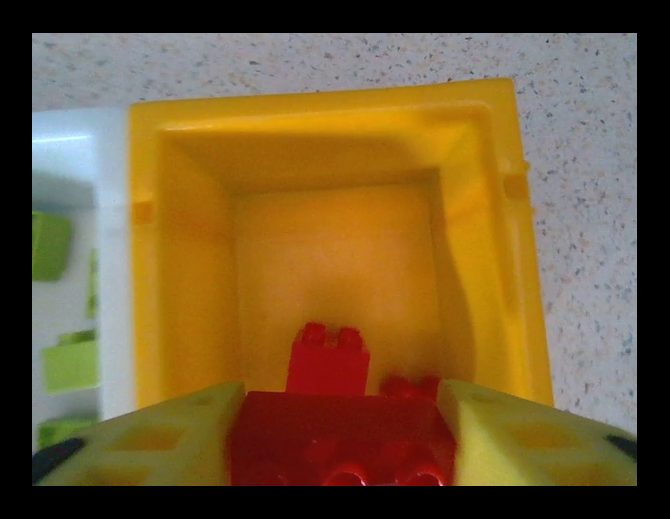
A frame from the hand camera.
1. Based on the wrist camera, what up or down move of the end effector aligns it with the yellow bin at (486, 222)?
up: 3.1cm
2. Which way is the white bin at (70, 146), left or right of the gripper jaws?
left
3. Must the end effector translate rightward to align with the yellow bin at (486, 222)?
yep
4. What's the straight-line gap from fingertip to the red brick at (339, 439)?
around 2.0cm
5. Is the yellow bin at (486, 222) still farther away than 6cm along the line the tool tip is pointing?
nope
